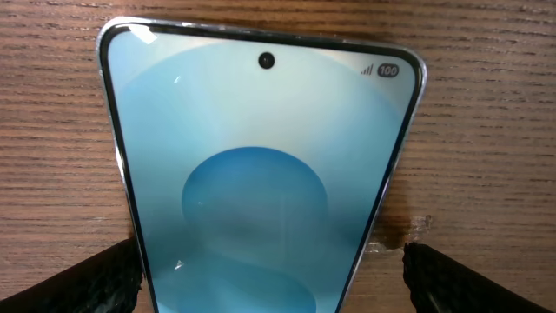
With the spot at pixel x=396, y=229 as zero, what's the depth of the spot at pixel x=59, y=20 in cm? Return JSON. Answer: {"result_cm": -3.5}
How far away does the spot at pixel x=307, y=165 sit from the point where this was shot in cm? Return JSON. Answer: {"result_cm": 7.5}
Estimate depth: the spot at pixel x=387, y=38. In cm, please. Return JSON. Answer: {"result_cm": 6.8}
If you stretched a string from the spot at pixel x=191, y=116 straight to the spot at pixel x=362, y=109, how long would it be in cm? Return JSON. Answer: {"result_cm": 4.1}
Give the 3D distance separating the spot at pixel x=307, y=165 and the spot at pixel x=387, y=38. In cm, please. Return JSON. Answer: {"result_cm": 3.7}
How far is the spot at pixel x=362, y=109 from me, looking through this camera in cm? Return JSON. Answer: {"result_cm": 6.8}
